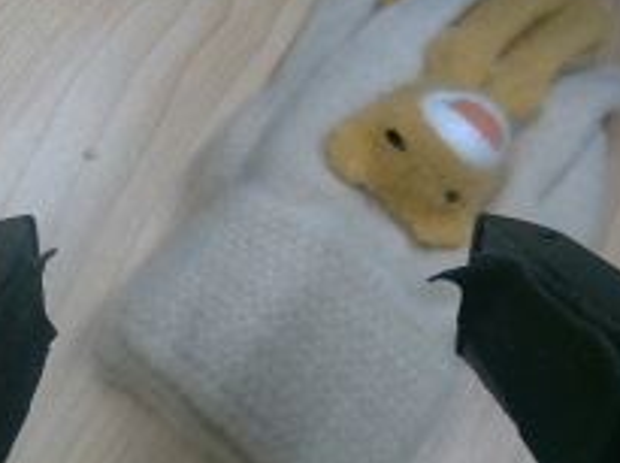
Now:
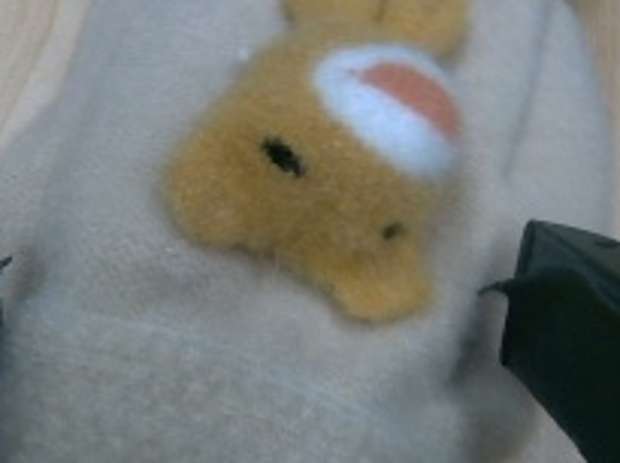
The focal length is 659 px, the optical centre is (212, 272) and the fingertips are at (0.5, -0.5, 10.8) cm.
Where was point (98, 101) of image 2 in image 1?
[301, 94]
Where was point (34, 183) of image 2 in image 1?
[257, 129]
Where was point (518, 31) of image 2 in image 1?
[576, 125]
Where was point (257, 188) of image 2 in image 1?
[377, 154]
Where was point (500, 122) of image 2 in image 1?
[546, 165]
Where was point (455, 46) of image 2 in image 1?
[530, 117]
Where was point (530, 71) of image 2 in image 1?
[577, 150]
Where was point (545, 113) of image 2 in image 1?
[576, 175]
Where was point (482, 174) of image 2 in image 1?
[522, 186]
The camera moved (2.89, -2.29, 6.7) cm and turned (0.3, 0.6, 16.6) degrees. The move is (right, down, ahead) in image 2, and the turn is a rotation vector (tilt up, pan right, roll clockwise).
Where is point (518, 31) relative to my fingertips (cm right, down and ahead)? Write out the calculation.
Match in image 1: (576, 125)
Lens distortion: small
With the camera's turn undone = (576, 125) rotated by (-0.3, -0.6, -16.6) degrees = (510, 33)
Parallax in x = 510 − 518 = -8 px, too small to triangulate
Depth ≈ 13.1 cm
Right of the camera = (x − centre x) × depth ÷ focal length = (518 − 212) × 13.1 ÷ 659 = 6.1 cm
Down from the camera = (y − centre y) × depth ÷ focal length = (31 − 272) × 13.1 ÷ 659 = -4.8 cm
From the fingertips = (right, down, depth) − fingertips = (6.1, -4.8, 13.1) − (0.5, -0.5, 10.8) = (5.6, -4.3, 2.3) cm
Between the fingers? no
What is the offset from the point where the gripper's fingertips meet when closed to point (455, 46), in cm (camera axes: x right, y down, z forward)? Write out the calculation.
Match in image 1: (530, 117)
Lens distortion: small, but the shift is too small to rely on once the turn is undone
Depth ≈ 12.4 cm
Right of the camera = (x − centre x) × depth ÷ focal length = (455 − 212) × 12.4 ÷ 659 = 4.6 cm
Down from the camera = (y − centre y) × depth ÷ focal length = (46 − 272) × 12.4 ÷ 659 = -4.3 cm
From the fingertips = (right, down, depth) − fingertips = (4.6, -4.3, 12.4) − (0.5, -0.5, 10.8) = (4.1, -3.8, 1.6) cm
Between the fingers? no
